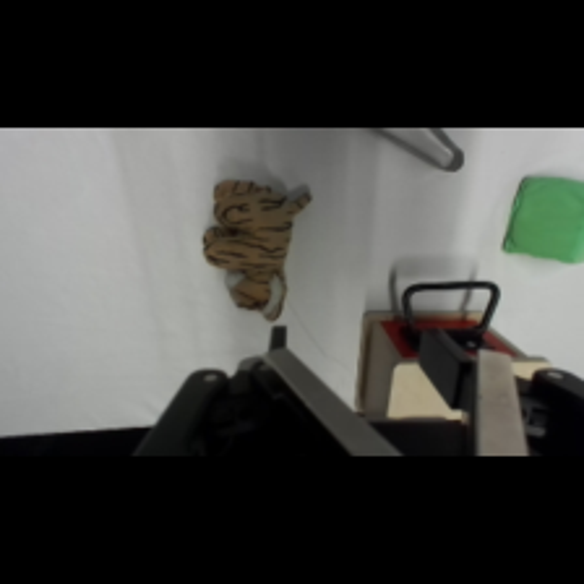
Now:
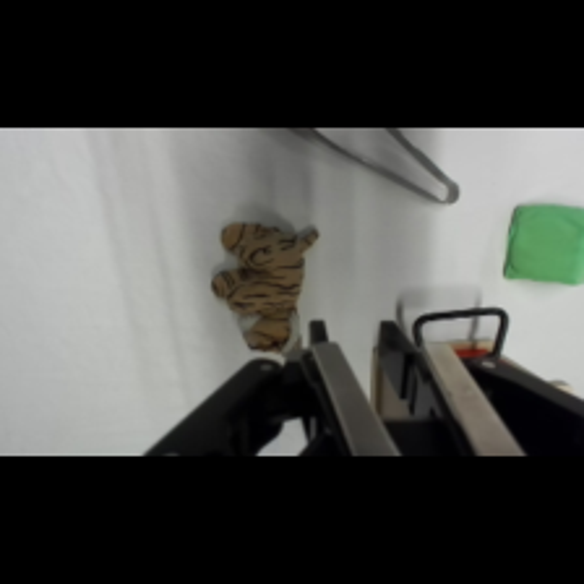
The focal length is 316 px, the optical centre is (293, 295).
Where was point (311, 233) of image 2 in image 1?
[303, 195]
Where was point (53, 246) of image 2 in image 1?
[46, 196]
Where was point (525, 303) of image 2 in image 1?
[520, 279]
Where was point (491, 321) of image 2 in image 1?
[483, 294]
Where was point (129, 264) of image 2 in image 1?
[122, 218]
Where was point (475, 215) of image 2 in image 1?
[479, 184]
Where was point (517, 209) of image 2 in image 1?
[524, 181]
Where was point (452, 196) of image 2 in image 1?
[456, 163]
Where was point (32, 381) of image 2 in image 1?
[34, 327]
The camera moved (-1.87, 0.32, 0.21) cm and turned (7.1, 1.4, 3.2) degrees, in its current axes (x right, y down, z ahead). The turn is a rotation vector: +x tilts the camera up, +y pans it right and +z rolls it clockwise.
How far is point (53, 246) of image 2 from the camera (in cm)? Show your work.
In image 1: (46, 196)
Lens distortion: small
Corrected for the turn = (46, 196) rotated by (-7.1, -1.4, -3.2) degrees = (36, 250)
Parallax in x = 36 − 53 = -17 px
Pixels from centre = 36 − 293 = -257 px
Depth = (focal length × move right − pixels from centre × move ahead) ÷ parallax = (316 × (-1.87) − (-257) × 0.21) ÷ (-17) = (-590.92 − (-53.97)) ÷ (-17) = -536.95 ÷ (-17) = 31.6 cm
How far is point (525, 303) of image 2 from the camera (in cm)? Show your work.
In image 1: (520, 279)
Lens distortion: small
Corrected for the turn = (520, 279) rotated by (-7.1, -1.4, -3.2) degrees = (508, 306)
Parallax in x = 508 − 525 = -17 px
Pixels from centre = 508 − 293 = 215 px
Depth = (focal length × move right − pixels from centre × move ahead) ÷ parallax = (316 × (-1.87) − 215 × 0.21) ÷ (-17) = (-590.92 − 45.15) ÷ (-17) = -636.07 ÷ (-17) = 37.4 cm
